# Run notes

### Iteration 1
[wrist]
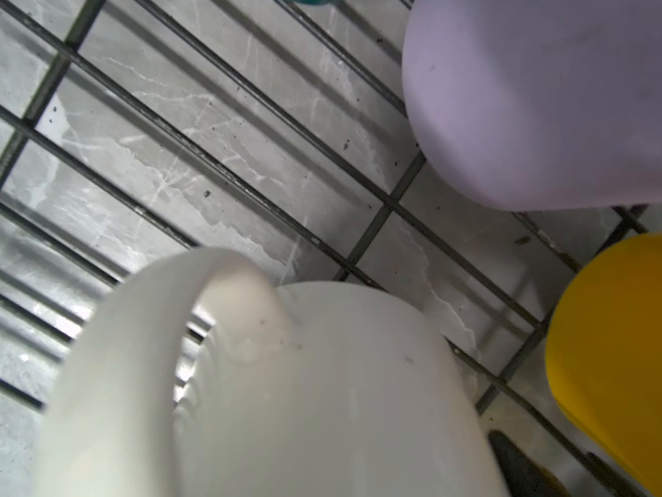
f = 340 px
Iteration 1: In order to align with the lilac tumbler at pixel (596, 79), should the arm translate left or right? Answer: Right.

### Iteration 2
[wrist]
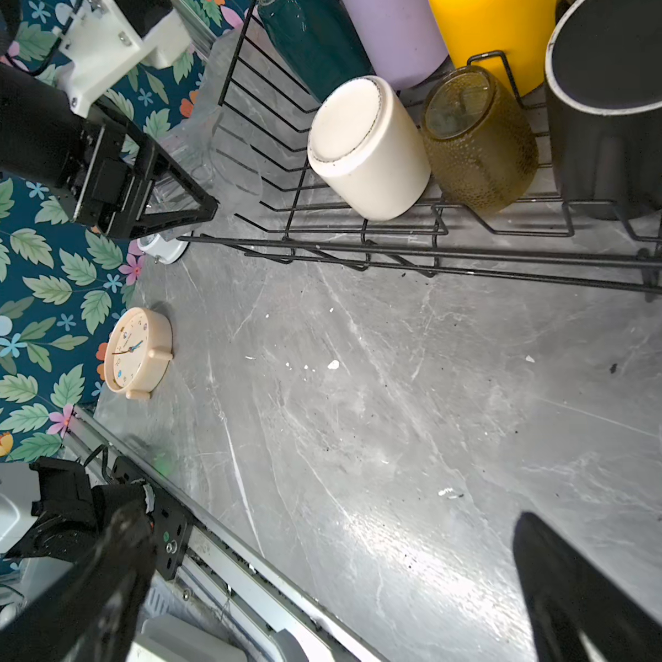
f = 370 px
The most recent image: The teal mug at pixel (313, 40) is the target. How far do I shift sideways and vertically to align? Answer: Left 11 millimetres; up 153 millimetres.

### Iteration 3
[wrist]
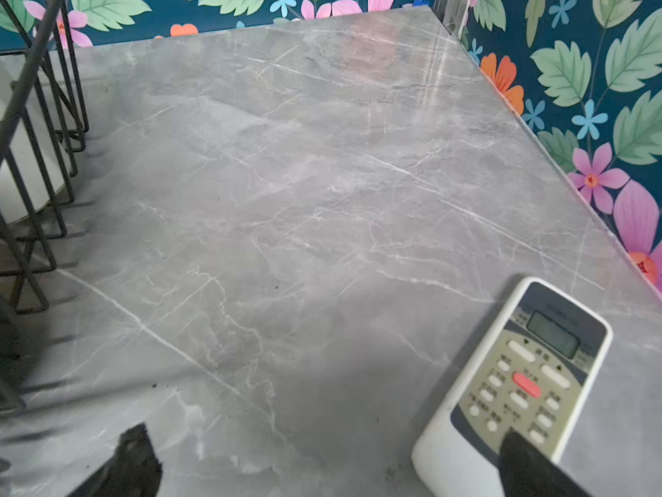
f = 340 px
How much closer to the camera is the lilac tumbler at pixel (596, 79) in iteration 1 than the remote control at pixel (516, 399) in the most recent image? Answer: 117 millimetres.
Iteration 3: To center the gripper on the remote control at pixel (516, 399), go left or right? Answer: Right.
